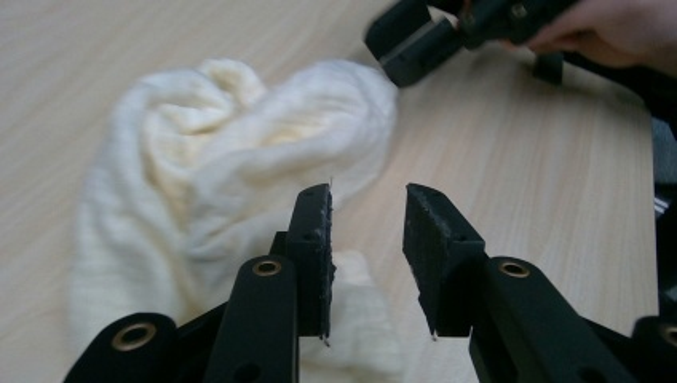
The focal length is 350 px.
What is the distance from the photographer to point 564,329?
54 millimetres

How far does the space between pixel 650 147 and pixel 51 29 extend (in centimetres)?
41.9

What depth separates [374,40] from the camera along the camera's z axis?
0.203 m

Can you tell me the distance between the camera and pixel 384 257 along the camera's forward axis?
0.572 ft

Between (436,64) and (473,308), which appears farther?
(436,64)

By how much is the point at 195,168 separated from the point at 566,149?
23.2 centimetres

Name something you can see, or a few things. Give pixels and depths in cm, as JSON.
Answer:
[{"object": "cloth", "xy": [240, 152], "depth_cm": 14.5}]

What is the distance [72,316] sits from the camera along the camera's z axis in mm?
142

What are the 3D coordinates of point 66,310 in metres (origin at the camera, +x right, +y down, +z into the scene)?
(-0.114, 0.050, 0.143)

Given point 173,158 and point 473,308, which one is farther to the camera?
point 173,158

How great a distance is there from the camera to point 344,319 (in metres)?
0.154

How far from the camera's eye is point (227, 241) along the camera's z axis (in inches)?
5.40

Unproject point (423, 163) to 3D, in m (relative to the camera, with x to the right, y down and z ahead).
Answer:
(0.051, -0.017, 0.210)

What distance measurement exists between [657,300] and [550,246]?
0.059 metres

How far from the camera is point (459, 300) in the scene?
0.077 metres

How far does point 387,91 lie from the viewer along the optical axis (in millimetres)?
199

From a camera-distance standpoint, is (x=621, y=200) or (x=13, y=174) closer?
(x=13, y=174)

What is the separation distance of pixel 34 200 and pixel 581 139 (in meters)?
0.327
